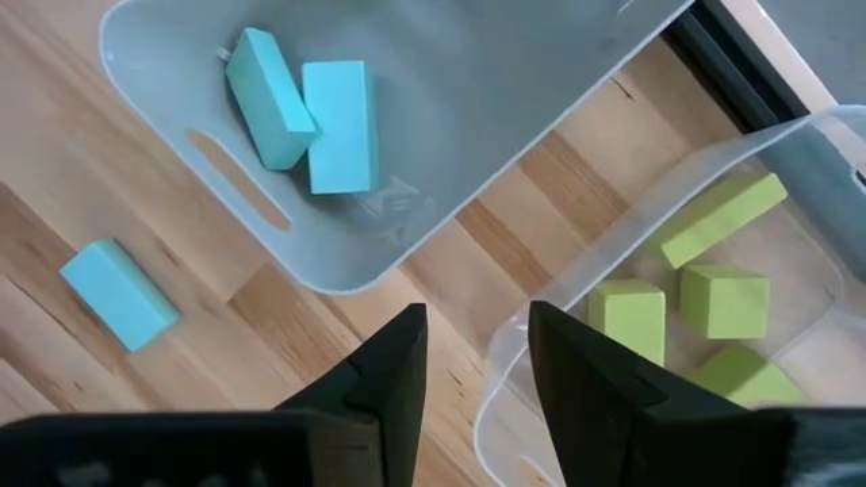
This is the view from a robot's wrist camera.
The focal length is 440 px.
Q: What is the remaining forward travel for the fingers to reach the blue block at column 110, row 282?
1. 27.0 centimetres
2. 58.1 centimetres
3. 5.8 centimetres
4. 12.5 centimetres
A: 4.
Q: Vertical misalignment, gripper frame, to the yellow-green block at column 744, row 195: how much and which way?
A: up by 0.6 centimetres
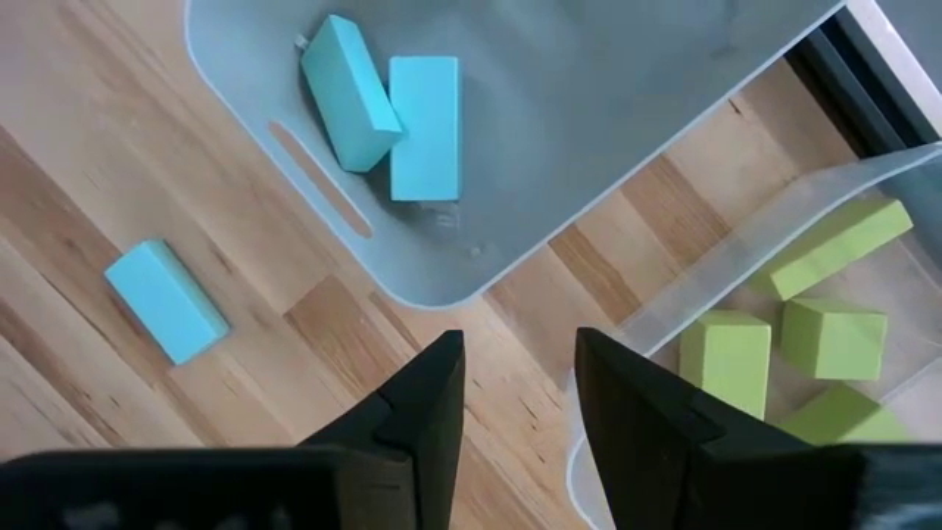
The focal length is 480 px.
Q: What is the remaining forward travel for the fingers to reach the light blue rectangular block at column 423, row 75?
1. 6.1 centimetres
2. 12.1 centimetres
A: 2.
Q: Vertical misalignment, gripper frame, to the light blue rectangular block at column 423, row 75: how much and which way?
1. down by 6.1 centimetres
2. up by 6.1 centimetres
A: 2.
